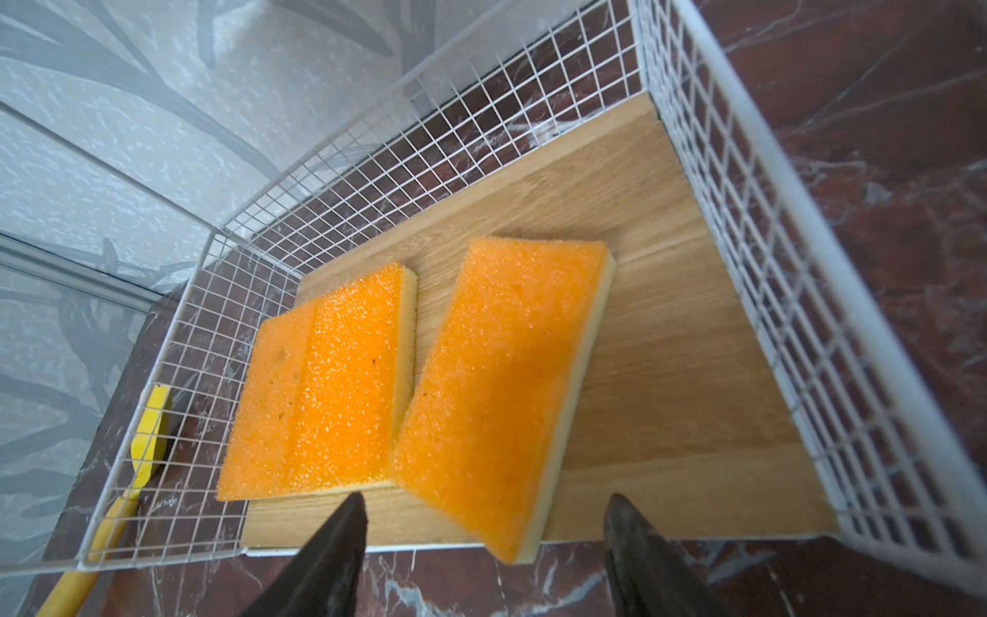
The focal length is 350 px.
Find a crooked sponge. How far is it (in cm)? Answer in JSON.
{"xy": [508, 384], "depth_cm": 14.2}
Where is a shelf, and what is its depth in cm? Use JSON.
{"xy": [667, 320], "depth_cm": 13.6}
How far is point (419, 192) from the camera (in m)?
0.277
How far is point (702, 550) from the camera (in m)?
0.116
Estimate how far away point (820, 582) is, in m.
0.100
